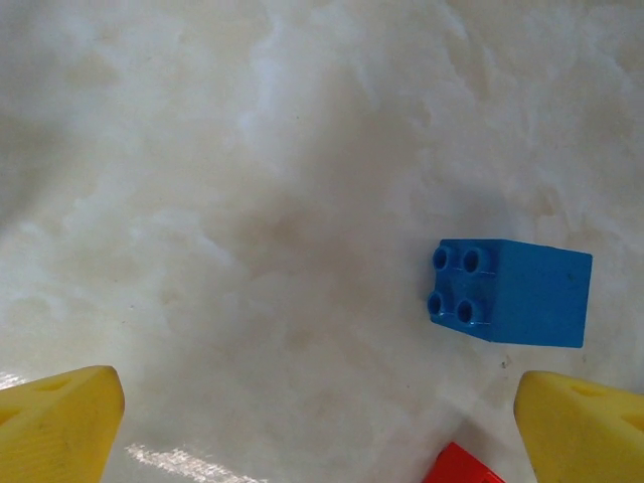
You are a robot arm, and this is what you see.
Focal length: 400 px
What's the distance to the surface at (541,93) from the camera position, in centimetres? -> It's roughly 16 centimetres from the lens.
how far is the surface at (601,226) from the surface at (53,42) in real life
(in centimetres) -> About 22 centimetres apart.
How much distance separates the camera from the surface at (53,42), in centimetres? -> It's roughly 11 centimetres from the lens.
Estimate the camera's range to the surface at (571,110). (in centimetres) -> It's roughly 17 centimetres from the lens.
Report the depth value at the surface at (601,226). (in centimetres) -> I'd say 17 centimetres.
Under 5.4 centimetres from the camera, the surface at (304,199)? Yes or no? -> No.
